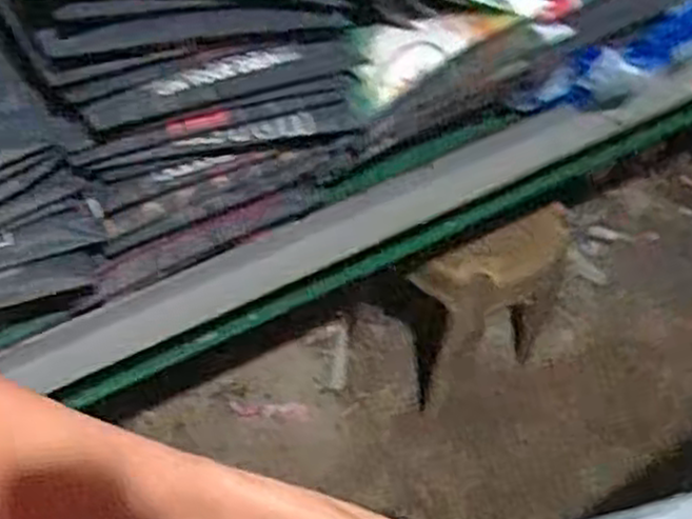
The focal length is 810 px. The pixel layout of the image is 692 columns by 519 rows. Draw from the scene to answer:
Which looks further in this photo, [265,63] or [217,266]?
[217,266]

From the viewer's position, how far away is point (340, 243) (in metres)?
0.861

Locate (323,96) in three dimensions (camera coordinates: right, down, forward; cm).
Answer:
(-2.2, -14.1, 74.5)

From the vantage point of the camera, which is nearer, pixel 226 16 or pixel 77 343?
pixel 226 16

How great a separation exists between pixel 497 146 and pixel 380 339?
2.920ft

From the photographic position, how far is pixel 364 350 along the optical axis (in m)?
1.766

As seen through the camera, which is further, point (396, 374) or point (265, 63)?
point (396, 374)

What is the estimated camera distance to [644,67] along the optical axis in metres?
1.000

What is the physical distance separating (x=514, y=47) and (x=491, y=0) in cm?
6.2

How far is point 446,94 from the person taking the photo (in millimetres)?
835

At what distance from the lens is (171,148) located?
69.2 centimetres

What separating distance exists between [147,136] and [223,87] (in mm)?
74

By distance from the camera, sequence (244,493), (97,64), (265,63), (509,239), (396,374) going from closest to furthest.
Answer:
(244,493) → (97,64) → (265,63) → (509,239) → (396,374)

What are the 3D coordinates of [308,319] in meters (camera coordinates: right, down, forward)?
(-0.085, 0.132, 1.760)

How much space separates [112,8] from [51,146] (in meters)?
0.114

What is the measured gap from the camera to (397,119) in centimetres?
81.0

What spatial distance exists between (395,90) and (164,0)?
0.253m

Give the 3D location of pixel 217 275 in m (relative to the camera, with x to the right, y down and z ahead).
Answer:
(-0.127, 0.016, 0.791)

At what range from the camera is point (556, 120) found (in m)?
0.972

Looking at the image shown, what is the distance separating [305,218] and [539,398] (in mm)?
1068

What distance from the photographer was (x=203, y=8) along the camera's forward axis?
2.083 ft

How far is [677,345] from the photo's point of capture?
1.755m

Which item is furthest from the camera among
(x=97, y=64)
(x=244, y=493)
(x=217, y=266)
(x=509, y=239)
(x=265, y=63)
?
(x=509, y=239)
